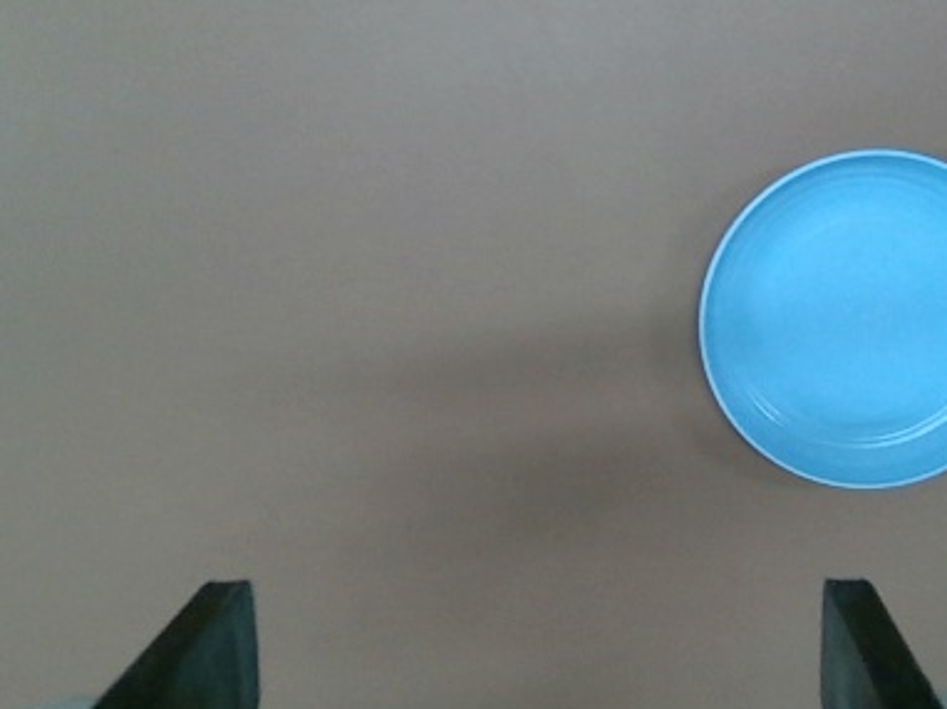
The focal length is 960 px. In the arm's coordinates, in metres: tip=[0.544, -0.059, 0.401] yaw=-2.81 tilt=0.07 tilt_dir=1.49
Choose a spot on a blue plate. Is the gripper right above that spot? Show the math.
Blue plate: at (873, 303)
Spot straight below the gripper: (604, 241)
Offset right in the picture ≈ 0.158 m
Offset up in the picture ≈ -0.039 m
Picture right, in the arm's axes = (cos(yaw), sin(yaw)) = (cos(-2.81), sin(-2.81)) = (-0.946, -0.326)
Picture up, in the arm's axes = (-sin(yaw), cos(yaw)) = (0.326, -0.946)
Move = offset right × picture right + offset up × picture up = 0.158 × (-0.946, -0.326) + (-0.039) × (0.326, -0.946) = (-0.162, -0.015) m
New position = tip + move = (0.544, -0.059) + (-0.162, -0.015) = (0.382, -0.074) m
Length of the move = √((-0.162)² + (-0.015)²) = 0.163 m
Lined up (within 0.02 m)? 0.163 ≥ 0.02, so no
